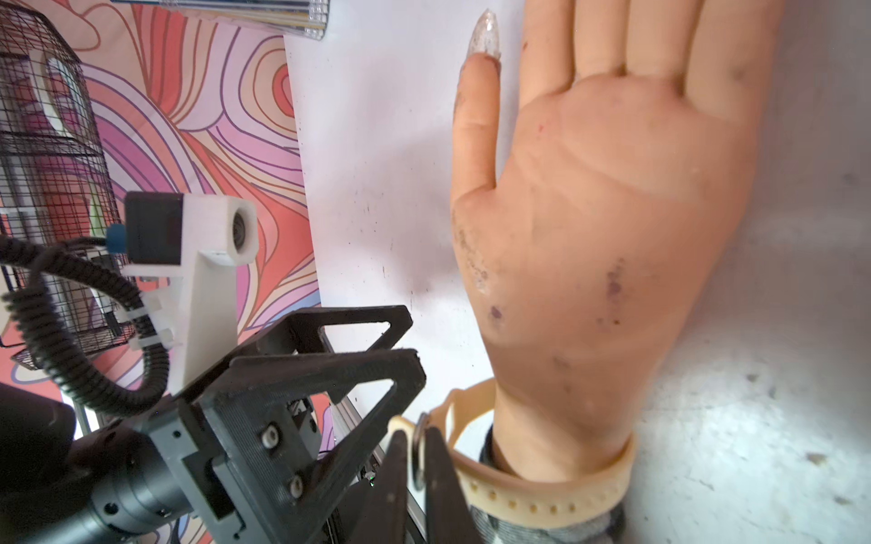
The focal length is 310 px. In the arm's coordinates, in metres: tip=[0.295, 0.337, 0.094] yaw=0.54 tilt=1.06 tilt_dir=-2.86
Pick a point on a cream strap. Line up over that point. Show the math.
Cream strap: pixel (536, 505)
Going straight down, the gripper lands at: (518, 403)
Offset right in the image ≈ 0.022 m
Offset up in the image ≈ -0.016 m
Image right, in the arm's axes = (cos(yaw), sin(yaw)) = (cos(0.54), sin(0.54)) = (0.858, 0.514)
Image up, in the arm's axes = (-sin(yaw), cos(yaw)) = (-0.514, 0.858)
Move = offset right × image right + offset up × image up = 0.022 × (0.858, 0.514) + (-0.016) × (-0.514, 0.858) = (0.027, -0.002) m
Target = tip + move = (0.295, 0.337) + (0.027, -0.002) = (0.322, 0.335) m
Distance to move = √(0.027² + (-0.002)²) = 0.027 m
Lined up before moving (within 0.02 m)? 0.027 ≥ 0.02, so no
